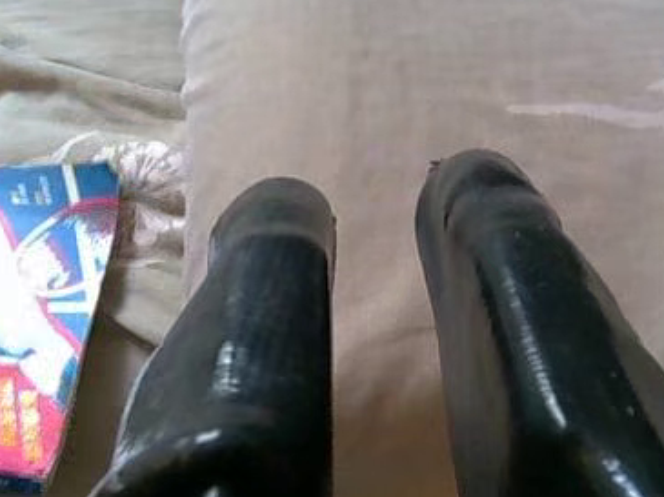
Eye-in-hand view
Prompt: does the camera sit more than 21 cm from the spot at pixel column 40, row 77
True or false?
Response: true

Prompt: Estimate the camera's range to the spot at pixel column 624, row 130. Roughly is fine.
Response: 22 cm

Prompt: Relative to the camera, is the spot at pixel column 301, row 195 nearer than the spot at pixel column 6, row 137? True or false?
Response: true

Prompt: What's the depth of the spot at pixel column 48, row 95 in this frame? Roughly is fine.
Response: 37 cm

Prompt: quick check: the spot at pixel column 50, row 450 or the spot at pixel column 113, row 170 closer to cam?
Response: the spot at pixel column 50, row 450

Prompt: Now find how far the spot at pixel column 48, row 95 is from the spot at pixel column 301, row 195. Roughly is fine.
Response: 32 cm

